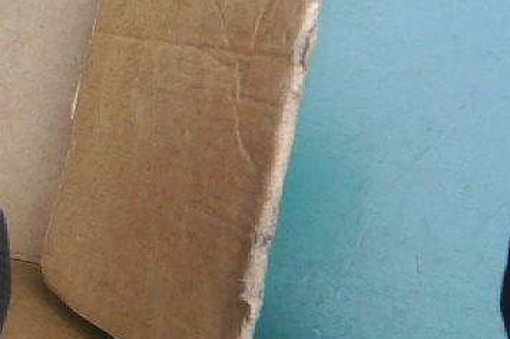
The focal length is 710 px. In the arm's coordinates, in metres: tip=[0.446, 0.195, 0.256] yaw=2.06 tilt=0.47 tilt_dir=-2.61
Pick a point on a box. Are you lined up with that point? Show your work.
Box: at (56, 7)
Going straight down, the gripper lands at: (259, 217)
Gap right in the image ~ -0.084 m
Gap up in the image ~ 0.073 m
Image right, in the arm's axes = (cos(yaw), sin(yaw)) = (cos(2.06), sin(2.06)) = (-0.470, 0.883)
Image up, in the arm's axes = (-sin(yaw), cos(yaw)) = (-0.883, -0.470)
Move = gap right * image right + gap up * image up = -0.084 * (-0.470, 0.883) + 0.073 * (-0.883, -0.470) = (-0.025, -0.108) m
Target = tip + move = (0.446, 0.195) + (-0.025, -0.108) = (0.421, 0.087) m
Distance to move = sqrt((-0.025)**2 + (-0.108)**2) = 0.111 m
Lined up (within 0.02 m)? 0.111 >= 0.02, so no
